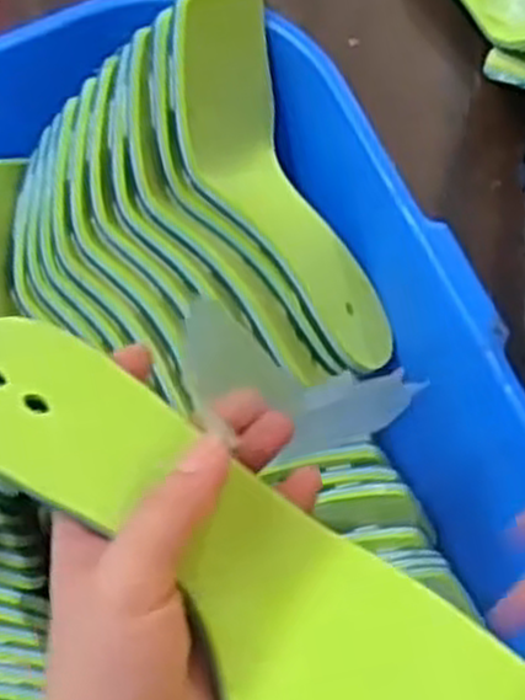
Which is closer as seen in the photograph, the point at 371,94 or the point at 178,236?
the point at 178,236

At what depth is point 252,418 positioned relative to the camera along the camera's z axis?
352 millimetres

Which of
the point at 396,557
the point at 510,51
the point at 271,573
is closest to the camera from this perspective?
the point at 271,573

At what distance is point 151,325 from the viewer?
0.569 meters

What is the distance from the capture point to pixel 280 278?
21.60 inches

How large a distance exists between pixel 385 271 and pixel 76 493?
0.305 meters

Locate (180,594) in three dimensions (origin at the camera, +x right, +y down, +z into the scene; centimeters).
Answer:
(-2.6, 7.7, 30.5)

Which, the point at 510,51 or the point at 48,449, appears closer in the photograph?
the point at 48,449

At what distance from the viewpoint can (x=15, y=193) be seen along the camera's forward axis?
0.607 meters

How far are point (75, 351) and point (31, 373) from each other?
1.6 cm

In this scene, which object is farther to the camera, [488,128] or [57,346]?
[488,128]

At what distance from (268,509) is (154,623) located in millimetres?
60

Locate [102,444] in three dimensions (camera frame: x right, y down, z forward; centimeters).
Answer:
(-5.2, 3.1, 32.1)

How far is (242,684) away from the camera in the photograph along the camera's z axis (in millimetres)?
312

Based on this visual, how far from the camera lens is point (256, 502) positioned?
336 millimetres

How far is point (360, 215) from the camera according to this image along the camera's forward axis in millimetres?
576

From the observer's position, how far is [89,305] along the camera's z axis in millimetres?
583

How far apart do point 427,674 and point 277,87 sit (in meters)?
0.389

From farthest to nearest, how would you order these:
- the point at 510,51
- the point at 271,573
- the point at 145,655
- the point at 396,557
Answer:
the point at 510,51
the point at 396,557
the point at 271,573
the point at 145,655

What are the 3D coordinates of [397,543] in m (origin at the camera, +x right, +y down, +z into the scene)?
(0.077, 0.110, 0.552)

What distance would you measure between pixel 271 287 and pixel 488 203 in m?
0.245

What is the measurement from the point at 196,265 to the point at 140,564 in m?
0.281

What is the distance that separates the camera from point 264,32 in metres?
0.585
